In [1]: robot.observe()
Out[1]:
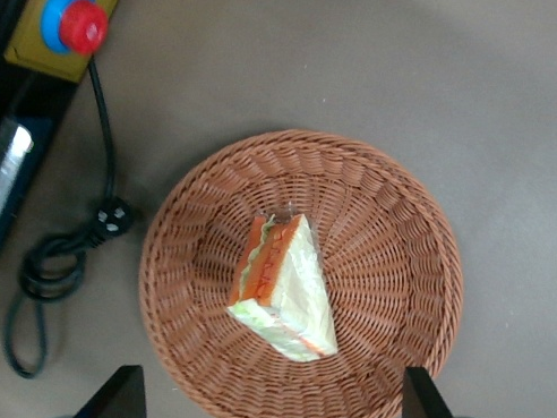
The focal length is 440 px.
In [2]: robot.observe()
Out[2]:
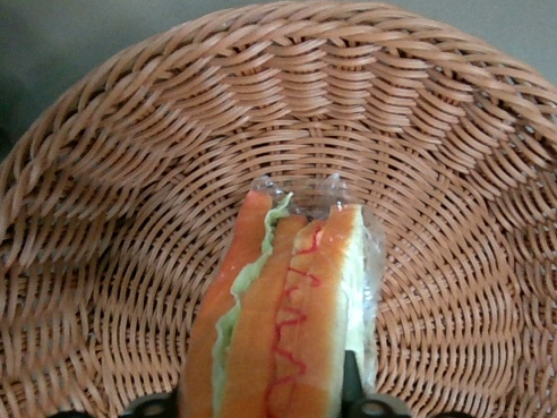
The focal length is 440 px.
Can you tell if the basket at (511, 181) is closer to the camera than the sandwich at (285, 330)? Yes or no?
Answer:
No
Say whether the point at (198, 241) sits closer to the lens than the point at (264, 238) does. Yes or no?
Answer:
No
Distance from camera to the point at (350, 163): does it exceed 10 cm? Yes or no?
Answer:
Yes
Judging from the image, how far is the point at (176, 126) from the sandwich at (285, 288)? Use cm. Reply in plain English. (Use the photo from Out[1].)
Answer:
The estimated distance from the sandwich at (285, 288) to the point at (176, 126) is 20.8 cm.
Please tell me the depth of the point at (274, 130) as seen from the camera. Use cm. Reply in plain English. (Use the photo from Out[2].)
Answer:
From where the picture was taken, the point at (274, 130) is about 20.7 cm away.
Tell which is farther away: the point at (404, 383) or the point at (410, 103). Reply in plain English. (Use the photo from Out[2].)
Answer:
Of the point at (404, 383) and the point at (410, 103), the more remote from the camera is the point at (404, 383).
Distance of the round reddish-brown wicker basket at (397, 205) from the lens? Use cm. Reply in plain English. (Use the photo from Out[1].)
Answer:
Measured from the camera, the round reddish-brown wicker basket at (397, 205) is 39.1 cm away.
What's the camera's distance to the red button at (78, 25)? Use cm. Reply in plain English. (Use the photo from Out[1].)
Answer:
The red button at (78, 25) appears at a camera distance of 36.3 cm.
